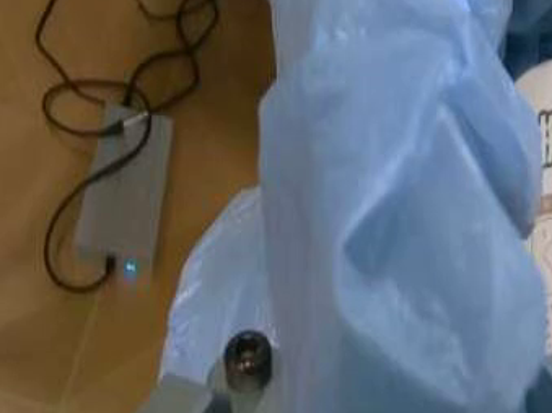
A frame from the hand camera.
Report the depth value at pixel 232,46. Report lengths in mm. Roughly 1322 mm.
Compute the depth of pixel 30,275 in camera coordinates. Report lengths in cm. Roughly 98.3 cm.
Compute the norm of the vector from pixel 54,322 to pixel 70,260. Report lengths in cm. Roughly 9.0 cm.
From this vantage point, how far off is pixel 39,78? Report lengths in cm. Roughly 115.1 cm.
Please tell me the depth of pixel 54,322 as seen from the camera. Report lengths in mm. Roughly 958 mm.
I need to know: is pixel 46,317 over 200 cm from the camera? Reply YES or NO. NO.
